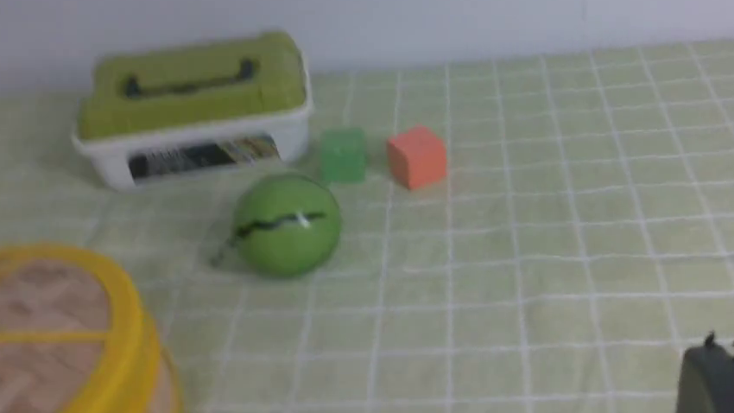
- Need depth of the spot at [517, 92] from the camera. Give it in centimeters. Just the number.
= 67.5
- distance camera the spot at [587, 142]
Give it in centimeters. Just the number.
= 59.8
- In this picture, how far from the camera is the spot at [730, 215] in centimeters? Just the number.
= 50.5
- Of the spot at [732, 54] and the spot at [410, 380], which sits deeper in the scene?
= spot at [732, 54]
